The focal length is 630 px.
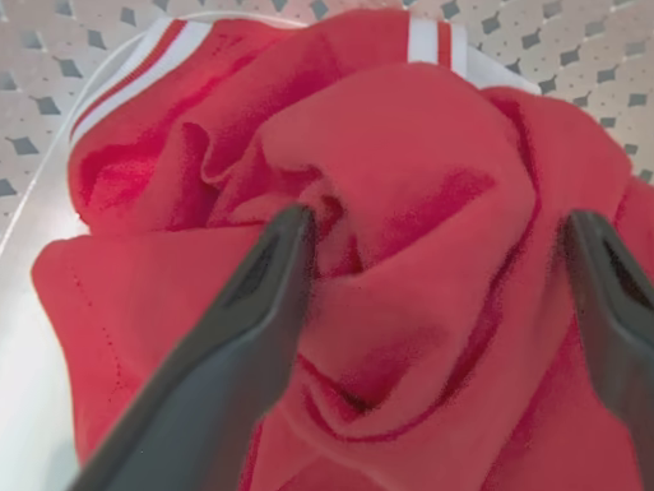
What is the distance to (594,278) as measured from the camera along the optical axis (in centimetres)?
8.9

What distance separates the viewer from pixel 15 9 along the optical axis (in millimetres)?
139

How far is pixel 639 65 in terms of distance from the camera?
0.151 m

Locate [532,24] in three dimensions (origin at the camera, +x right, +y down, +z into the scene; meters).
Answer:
(0.054, -0.058, 0.157)

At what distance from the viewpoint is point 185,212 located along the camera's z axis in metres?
0.153

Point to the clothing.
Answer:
(372, 355)

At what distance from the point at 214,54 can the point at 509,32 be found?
0.260 ft

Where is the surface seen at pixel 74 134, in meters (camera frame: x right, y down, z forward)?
(-0.065, -0.029, 0.172)

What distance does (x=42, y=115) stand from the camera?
0.165 meters

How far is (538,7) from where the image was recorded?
5.93 inches

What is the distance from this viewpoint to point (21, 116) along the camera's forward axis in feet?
0.519

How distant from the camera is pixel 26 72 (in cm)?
15.2
